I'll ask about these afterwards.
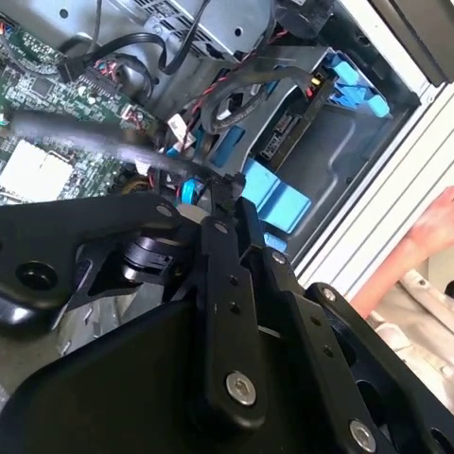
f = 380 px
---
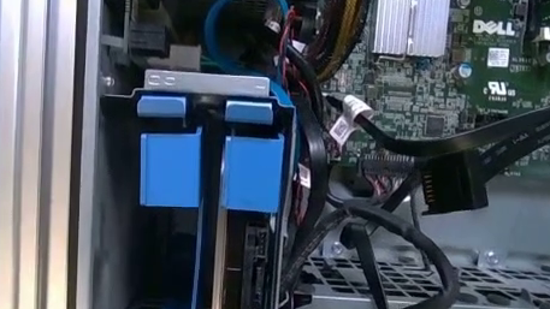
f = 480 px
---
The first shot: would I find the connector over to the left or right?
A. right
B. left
B
